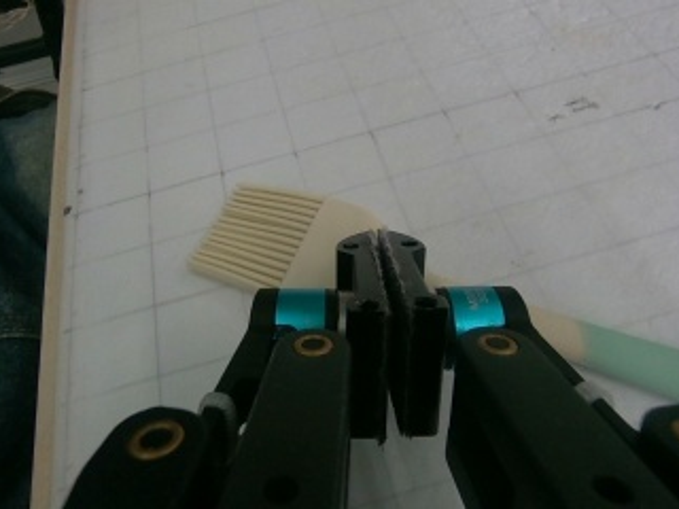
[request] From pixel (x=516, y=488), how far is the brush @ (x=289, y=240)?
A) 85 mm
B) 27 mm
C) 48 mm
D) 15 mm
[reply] A
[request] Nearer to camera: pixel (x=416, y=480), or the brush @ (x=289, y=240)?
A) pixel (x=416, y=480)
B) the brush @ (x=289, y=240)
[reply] A
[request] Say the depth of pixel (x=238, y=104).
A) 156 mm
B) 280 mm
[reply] A
